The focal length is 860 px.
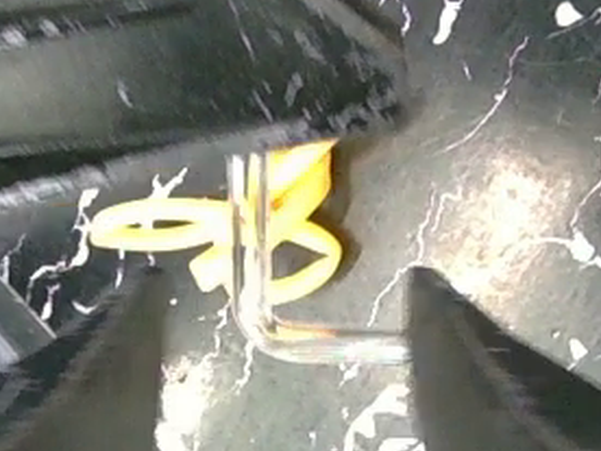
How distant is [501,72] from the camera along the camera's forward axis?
219mm

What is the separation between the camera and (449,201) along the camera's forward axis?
0.761 ft

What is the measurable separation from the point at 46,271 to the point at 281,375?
11.9 cm

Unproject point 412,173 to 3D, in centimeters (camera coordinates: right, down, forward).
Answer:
(3.1, -1.5, 23.8)

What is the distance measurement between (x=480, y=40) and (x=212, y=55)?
0.417 ft

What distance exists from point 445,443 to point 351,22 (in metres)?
0.06

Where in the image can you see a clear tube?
(249, 284)

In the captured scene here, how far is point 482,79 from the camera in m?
0.22

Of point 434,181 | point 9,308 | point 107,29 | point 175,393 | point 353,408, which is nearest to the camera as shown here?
point 107,29

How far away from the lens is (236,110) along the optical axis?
117 millimetres

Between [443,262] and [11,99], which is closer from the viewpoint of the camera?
[11,99]

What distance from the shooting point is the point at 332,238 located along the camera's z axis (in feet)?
0.82

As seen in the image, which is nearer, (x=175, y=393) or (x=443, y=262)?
(x=443, y=262)

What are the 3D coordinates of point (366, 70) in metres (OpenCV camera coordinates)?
(0.009, -0.021, 0.115)

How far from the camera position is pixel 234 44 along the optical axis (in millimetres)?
112

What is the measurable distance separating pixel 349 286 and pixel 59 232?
134 millimetres

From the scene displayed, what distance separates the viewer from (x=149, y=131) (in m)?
0.12

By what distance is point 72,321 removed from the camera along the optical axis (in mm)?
332
